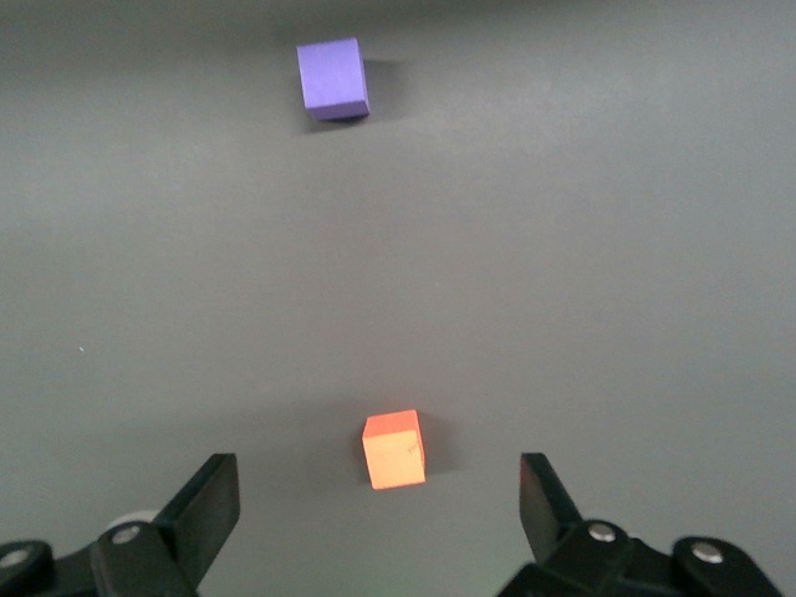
If y counts upward from the bottom of the image, does min(y of the purple block at (332,77), y of the orange block at (394,449)) equal the y of the purple block at (332,77)? Answer: No.
With scissors working down from the picture's top, which of the purple block at (332,77) or the orange block at (394,449) do they reach first? Answer: The purple block.
